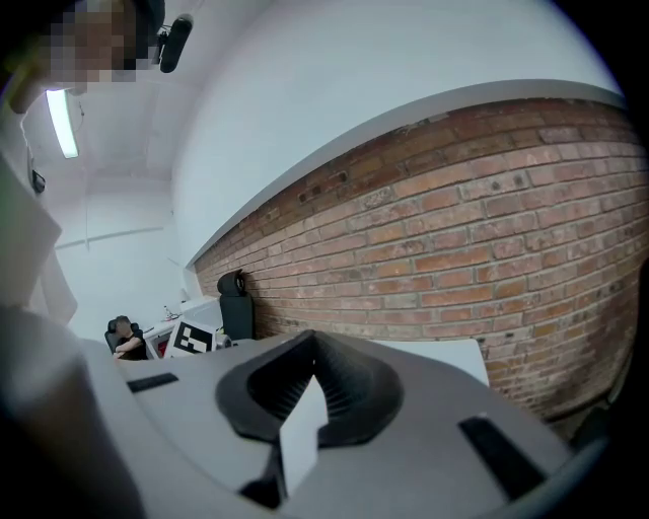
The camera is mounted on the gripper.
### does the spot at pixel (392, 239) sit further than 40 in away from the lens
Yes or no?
No

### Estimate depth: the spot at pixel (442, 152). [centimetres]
Approximately 31.1 cm

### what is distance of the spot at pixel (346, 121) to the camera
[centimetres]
Approximately 31.2 cm

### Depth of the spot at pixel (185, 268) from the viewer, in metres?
Approximately 1.742 m

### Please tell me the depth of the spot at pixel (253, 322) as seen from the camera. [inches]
Approximately 29.5 in

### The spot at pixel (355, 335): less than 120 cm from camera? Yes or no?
Yes

